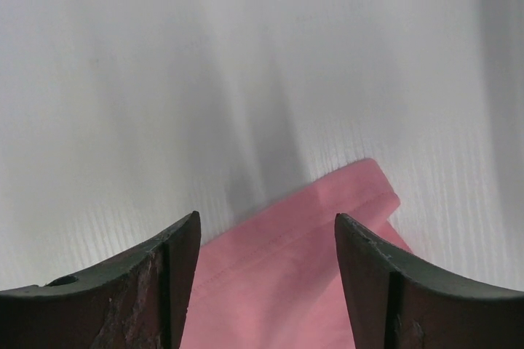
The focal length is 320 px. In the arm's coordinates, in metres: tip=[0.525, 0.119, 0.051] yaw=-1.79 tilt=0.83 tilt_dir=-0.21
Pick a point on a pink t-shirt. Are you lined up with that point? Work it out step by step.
Pink t-shirt: pixel (267, 302)
Spot straight below the gripper: (267, 211)
Offset right in the picture ≈ 0.000 m
Offset up in the picture ≈ -0.052 m
Picture right, in the arm's axes = (cos(yaw), sin(yaw)) = (cos(-1.79), sin(-1.79)) = (-0.217, -0.976)
Picture up, in the arm's axes = (-sin(yaw), cos(yaw)) = (0.976, -0.217)
Move = offset right × picture right + offset up × picture up = 0.000 × (-0.217, -0.976) + (-0.052) × (0.976, -0.217) = (-0.051, 0.011) m
Goal = tip + move = (0.525, 0.119) + (-0.051, 0.011) = (0.474, 0.130) m
Distance to move = √((-0.051)² + 0.011²) = 0.052 m
Lined up (within 0.02 m)? 0.052 ≥ 0.02, so no
